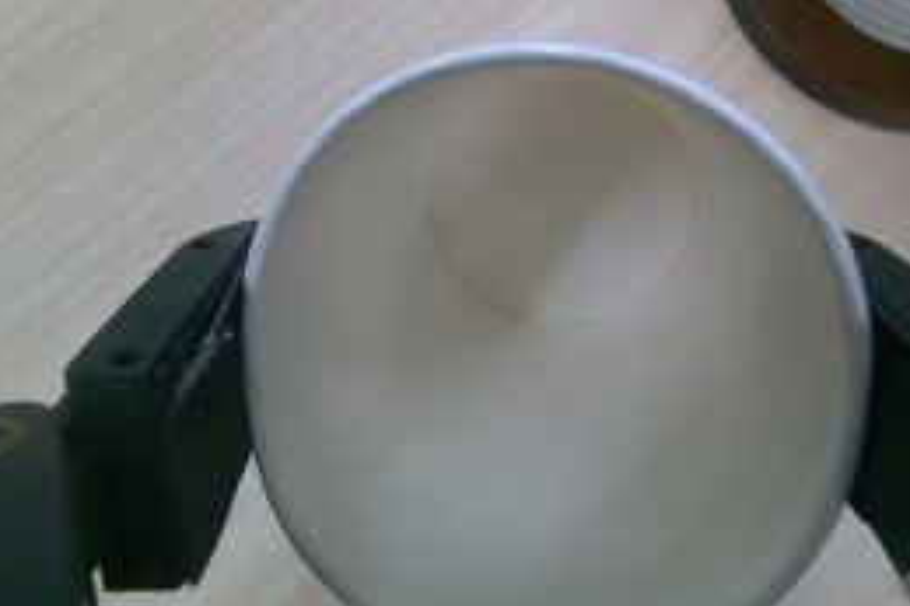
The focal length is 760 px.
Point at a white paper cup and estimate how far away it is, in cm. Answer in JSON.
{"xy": [558, 334], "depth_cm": 13.3}
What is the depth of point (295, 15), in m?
0.212
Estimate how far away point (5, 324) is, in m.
0.193
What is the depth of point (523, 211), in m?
0.128
